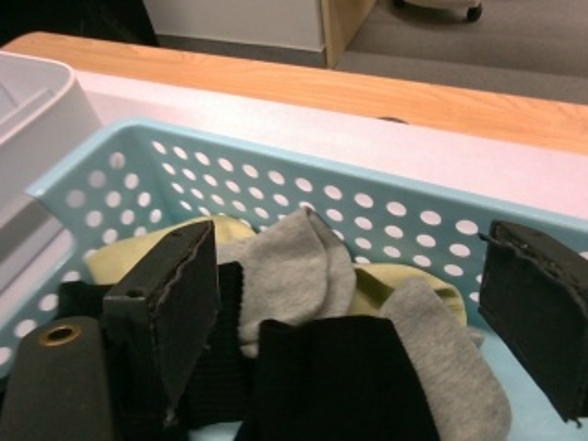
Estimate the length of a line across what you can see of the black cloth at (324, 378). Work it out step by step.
Real size ≈ 5.9 cm
Opposite edges: (256, 378), (418, 378)
Size in pixels = 418 - 256 = 162 px
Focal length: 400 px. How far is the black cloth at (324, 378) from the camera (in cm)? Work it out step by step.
Distance from the camera = focal length * real size / size in pixels = 400 * 5.9 / 162 = 14.6 cm
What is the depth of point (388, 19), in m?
1.675
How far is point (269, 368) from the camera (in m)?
0.141
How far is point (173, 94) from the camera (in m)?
0.382
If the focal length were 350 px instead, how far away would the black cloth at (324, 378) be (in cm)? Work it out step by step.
Distance from the camera = focal length * real size / size in pixels = 350 * 5.9 / 162 = 12.7 cm
